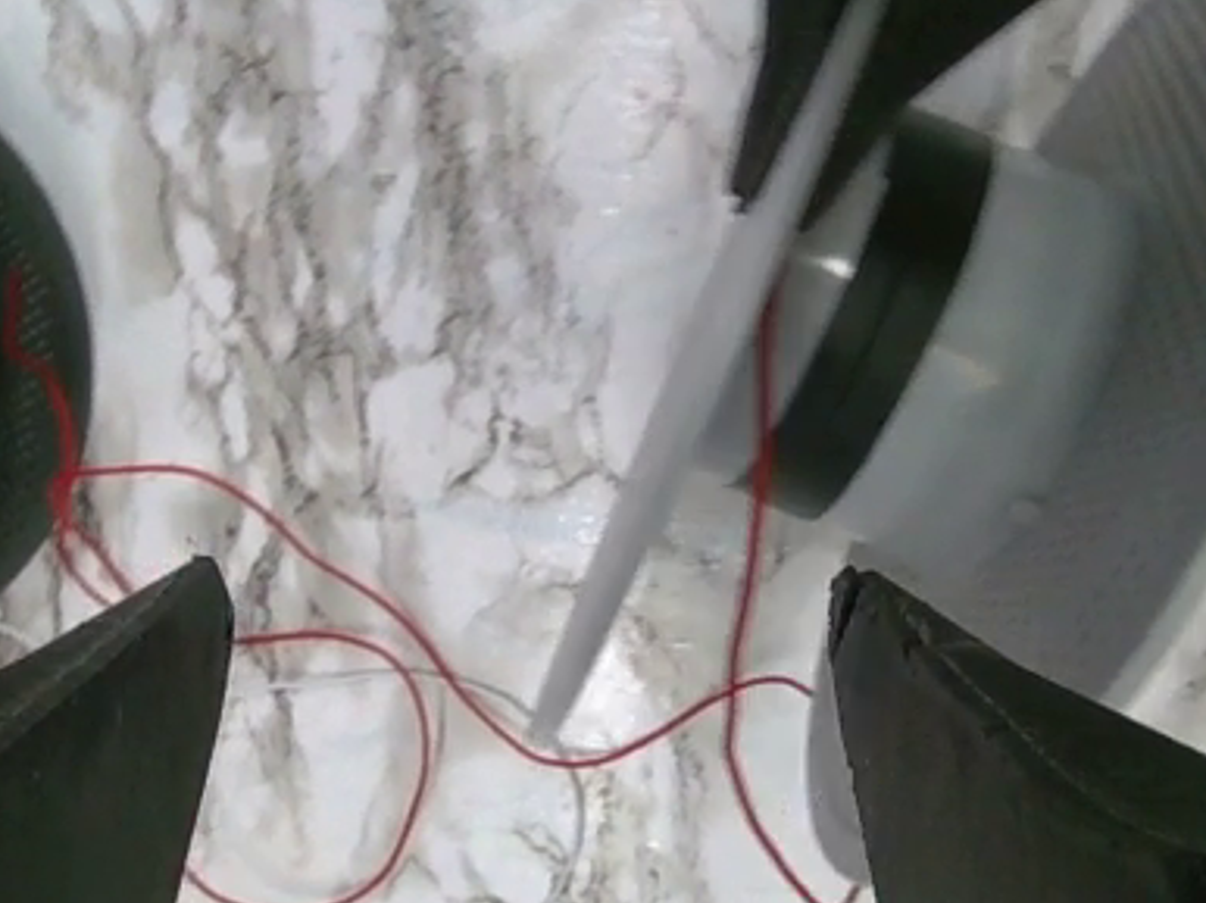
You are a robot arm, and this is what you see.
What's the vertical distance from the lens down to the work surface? It's 0.357 m up.
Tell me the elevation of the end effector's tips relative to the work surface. The drop is 0.213 m.
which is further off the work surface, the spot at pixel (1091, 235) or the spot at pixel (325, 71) The spot at pixel (1091, 235) is higher.
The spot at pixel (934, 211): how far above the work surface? Its height is 0.144 m.
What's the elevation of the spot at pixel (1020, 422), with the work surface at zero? It's 0.145 m up.
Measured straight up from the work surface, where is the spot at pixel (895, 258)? It's 0.147 m up.
